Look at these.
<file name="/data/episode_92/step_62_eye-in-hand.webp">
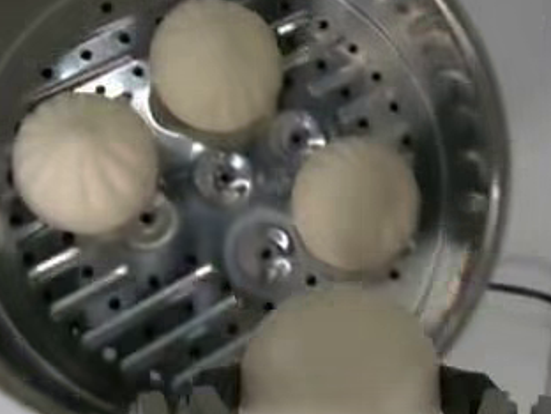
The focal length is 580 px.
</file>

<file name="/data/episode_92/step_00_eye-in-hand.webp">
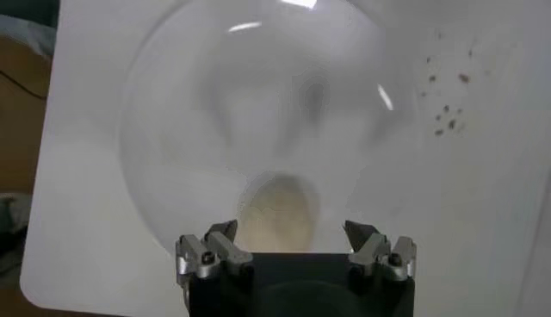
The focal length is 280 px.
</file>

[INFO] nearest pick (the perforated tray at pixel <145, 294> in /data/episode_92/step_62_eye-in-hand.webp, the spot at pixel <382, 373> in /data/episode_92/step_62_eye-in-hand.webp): The spot at pixel <382, 373> in /data/episode_92/step_62_eye-in-hand.webp.
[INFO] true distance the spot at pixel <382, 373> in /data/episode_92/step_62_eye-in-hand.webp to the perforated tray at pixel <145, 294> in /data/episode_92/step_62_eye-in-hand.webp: 16.6 centimeters.
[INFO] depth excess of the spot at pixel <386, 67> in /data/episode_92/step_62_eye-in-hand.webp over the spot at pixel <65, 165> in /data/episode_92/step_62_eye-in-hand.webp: 7.9 centimeters.
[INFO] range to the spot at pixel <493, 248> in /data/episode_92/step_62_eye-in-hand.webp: 28.4 centimeters.
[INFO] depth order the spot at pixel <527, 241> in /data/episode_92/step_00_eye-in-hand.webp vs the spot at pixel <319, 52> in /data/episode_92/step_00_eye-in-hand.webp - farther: The spot at pixel <527, 241> in /data/episode_92/step_00_eye-in-hand.webp.
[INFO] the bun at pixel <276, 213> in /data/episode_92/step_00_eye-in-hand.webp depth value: 32.1 centimeters.
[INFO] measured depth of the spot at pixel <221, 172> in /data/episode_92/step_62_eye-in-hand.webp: 35.5 centimeters.
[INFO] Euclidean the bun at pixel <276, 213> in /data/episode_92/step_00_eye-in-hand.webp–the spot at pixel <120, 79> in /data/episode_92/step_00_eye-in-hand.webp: 22.0 centimeters.
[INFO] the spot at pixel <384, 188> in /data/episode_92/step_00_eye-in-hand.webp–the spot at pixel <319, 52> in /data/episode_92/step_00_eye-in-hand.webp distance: 17.5 centimeters.
